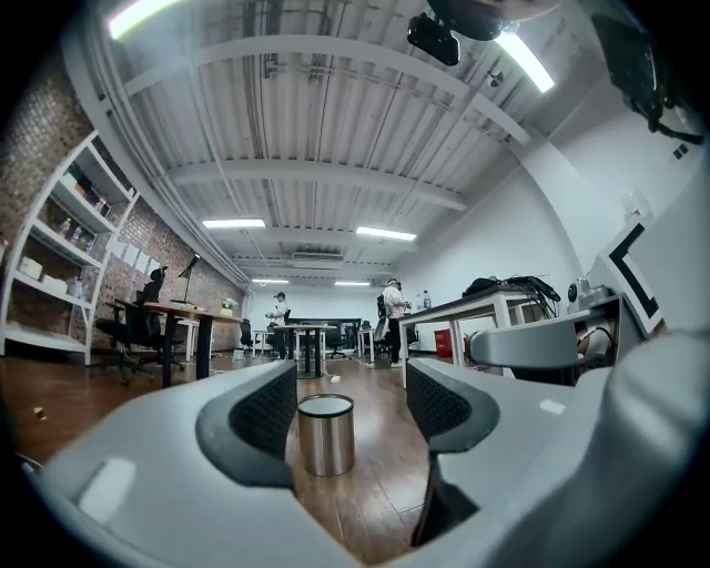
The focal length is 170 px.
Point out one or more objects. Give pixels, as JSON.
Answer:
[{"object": "wastebasket", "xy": [324, 434]}]

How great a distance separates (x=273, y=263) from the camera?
477.8cm

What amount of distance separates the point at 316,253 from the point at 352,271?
4.785ft

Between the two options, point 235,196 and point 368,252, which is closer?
point 235,196

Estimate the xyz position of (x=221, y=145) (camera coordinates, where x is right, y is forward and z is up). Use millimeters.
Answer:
(-1872, 1602, 1884)

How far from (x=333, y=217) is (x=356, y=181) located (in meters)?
1.314

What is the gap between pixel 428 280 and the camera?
12.956ft

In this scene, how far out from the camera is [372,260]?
5.462m

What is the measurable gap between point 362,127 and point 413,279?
382.2cm

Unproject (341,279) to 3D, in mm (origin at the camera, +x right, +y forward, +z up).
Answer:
(-433, 5640, -2)

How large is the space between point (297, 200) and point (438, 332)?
3.911 metres

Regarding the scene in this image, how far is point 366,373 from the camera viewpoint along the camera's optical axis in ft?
7.806

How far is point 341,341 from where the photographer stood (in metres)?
4.814

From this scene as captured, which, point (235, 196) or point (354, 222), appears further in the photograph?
point (354, 222)

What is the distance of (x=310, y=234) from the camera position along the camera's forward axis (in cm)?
365.1

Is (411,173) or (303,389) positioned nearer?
(303,389)

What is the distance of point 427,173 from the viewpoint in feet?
7.905

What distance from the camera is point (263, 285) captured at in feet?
17.501
